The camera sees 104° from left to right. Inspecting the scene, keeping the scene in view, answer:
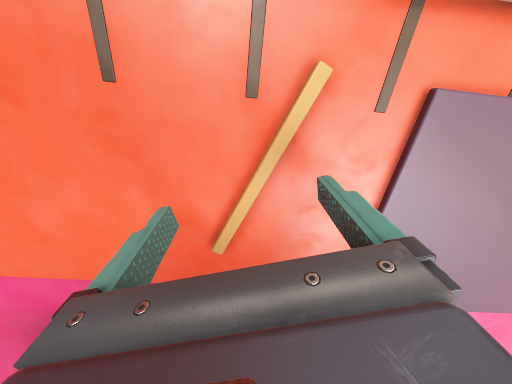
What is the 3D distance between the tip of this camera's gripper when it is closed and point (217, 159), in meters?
0.043

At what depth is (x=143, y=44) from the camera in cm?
12.8

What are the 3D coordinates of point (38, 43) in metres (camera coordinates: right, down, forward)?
(-0.138, -0.094, 0.126)

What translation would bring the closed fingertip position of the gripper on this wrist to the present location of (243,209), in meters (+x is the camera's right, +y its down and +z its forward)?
(-0.002, 0.007, 0.022)

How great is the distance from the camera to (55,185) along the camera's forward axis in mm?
169

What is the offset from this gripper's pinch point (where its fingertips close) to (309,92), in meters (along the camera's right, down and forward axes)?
(0.045, -0.076, -0.017)

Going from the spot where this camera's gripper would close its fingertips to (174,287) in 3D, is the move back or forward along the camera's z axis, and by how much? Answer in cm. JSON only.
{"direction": "back", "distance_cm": 8.9}

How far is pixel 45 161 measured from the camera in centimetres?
15.9

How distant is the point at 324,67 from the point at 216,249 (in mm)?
172

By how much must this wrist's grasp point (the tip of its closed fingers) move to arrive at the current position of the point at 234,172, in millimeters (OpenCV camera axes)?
(-10, -25, 17)

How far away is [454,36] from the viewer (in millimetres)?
132

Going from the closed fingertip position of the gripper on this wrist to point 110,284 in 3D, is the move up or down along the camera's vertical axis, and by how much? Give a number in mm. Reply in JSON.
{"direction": "down", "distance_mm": 33}

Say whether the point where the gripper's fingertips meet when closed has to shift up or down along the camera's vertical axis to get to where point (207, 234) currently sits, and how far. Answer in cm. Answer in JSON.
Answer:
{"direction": "down", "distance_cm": 3.4}

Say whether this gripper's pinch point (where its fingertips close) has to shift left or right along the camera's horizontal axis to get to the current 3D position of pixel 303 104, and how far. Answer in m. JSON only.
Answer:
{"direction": "right", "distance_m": 0.041}

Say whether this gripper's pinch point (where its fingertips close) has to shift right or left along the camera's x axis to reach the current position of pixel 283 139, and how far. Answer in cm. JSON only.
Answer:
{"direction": "right", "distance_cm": 2.9}

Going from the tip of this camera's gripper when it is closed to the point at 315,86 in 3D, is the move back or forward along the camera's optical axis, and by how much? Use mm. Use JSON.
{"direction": "back", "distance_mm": 19}

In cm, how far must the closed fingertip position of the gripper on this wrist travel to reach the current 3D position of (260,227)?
5.2

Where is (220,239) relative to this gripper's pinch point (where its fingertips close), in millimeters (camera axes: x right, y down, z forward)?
(-25, 37, 35)
